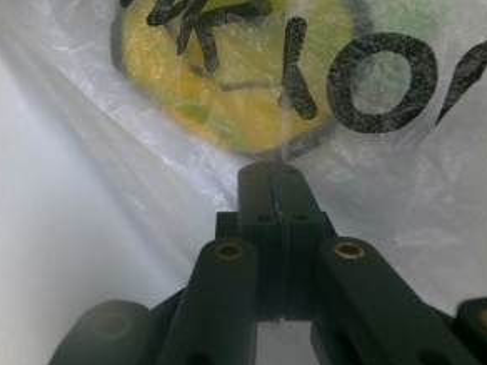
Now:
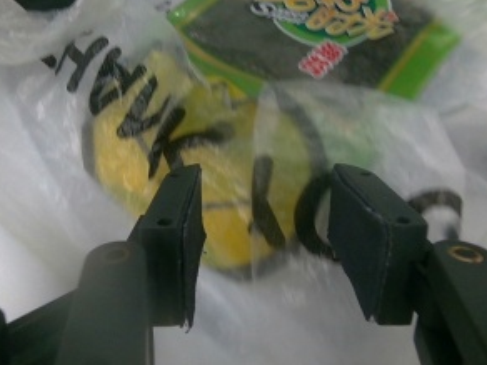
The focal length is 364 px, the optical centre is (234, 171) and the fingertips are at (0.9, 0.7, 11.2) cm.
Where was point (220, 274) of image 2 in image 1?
[248, 157]
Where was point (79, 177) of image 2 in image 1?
[105, 69]
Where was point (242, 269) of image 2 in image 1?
[272, 150]
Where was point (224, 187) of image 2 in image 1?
[257, 64]
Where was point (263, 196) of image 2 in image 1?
[295, 65]
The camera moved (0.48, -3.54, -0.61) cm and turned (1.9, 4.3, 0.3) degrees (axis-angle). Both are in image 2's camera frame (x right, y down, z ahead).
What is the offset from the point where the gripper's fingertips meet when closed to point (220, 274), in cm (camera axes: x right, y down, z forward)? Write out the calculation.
Match in image 1: (248, 157)
Lens distortion: small
Corrected for the turn = (248, 157) rotated by (-1.9, -4.3, -0.3) degrees = (221, 169)
Disparity in y = 169 - 274 = -105 px
Pixels from centre = 169 - 171 = -2 px
Depth = (focal length * move down - pixels from centre * move ahead) / disparity = (364 * (-3.54) - (-2) * (-0.61)) / (-105) = (-1288.56 - 1.22) / (-105) = -1289.78 / (-105) = 12.3 cm
Right of the camera = (x - centre x) * depth / focal length = (220 - 234) * 12.3 / 364 = -0.5 cm
Down from the camera = (y - centre y) * depth / focal length = (274 - 171) * 12.3 / 364 = 3.5 cm
Offset = (right, down, depth) - fingertips = (-0.5, 3.5, 12.3) - (0.9, 0.7, 11.2) = (-1.4, 2.8, 1.1) cm
Is that point where the fingertips would close? no
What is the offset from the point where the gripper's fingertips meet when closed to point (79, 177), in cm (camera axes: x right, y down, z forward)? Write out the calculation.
Match in image 1: (105, 69)
Lens distortion: small
Corrected for the turn = (105, 69) rotated by (-1.9, -4.3, -0.3) degrees = (74, 80)
Disparity in y = 80 - 177 = -97 px
Pixels from centre = 80 - 171 = -91 px
Depth = (focal length * move down - pixels from centre * move ahead) / disparity = (364 * (-3.54) - (-91) * (-0.61)) / (-97) = (-1288.56 - 55.51) / (-97) = -1344.07 / (-97) = 13.9 cm
Right of the camera = (x - centre x) * depth / focal length = (79 - 234) * 13.9 / 364 = -5.9 cm
Down from the camera = (y - centre y) * depth / focal length = (177 - 171) * 13.9 / 364 = 0.2 cm
Offset = (right, down, depth) - fingertips = (-5.9, 0.2, 13.9) - (0.9, 0.7, 11.2) = (-6.8, -0.5, 2.7) cm
Is that point where the fingertips would close? no
